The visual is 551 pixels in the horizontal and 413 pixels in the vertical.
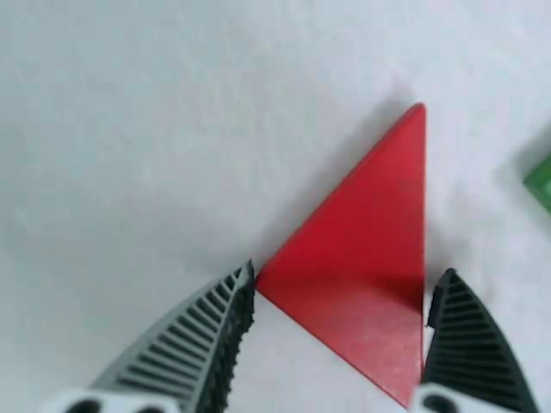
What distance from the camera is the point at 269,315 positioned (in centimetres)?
12.1

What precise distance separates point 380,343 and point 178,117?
8.9 centimetres

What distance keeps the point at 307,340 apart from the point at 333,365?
0.012 metres

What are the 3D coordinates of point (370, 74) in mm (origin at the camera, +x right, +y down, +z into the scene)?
(25, -35, 104)

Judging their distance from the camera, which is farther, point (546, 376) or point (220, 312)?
point (546, 376)

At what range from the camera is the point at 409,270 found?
11.2 cm

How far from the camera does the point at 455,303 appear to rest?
102mm

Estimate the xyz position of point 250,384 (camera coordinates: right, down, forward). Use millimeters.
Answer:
(-8, 58, 128)

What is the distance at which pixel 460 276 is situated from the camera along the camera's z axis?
11.6cm

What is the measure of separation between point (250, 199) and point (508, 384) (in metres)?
0.075

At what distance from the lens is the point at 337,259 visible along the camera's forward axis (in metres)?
0.111

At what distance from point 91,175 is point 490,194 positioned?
114mm

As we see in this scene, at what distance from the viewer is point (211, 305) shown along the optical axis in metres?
0.098

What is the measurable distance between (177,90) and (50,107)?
3.7 cm

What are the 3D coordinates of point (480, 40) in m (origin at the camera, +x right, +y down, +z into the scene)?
(0.053, -0.043, 0.101)

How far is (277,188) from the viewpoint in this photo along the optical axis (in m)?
0.112

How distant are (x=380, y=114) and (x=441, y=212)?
33 millimetres

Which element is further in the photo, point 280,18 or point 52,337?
point 52,337

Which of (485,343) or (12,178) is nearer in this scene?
(485,343)

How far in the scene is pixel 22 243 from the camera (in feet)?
0.391

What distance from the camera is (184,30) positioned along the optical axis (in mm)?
103
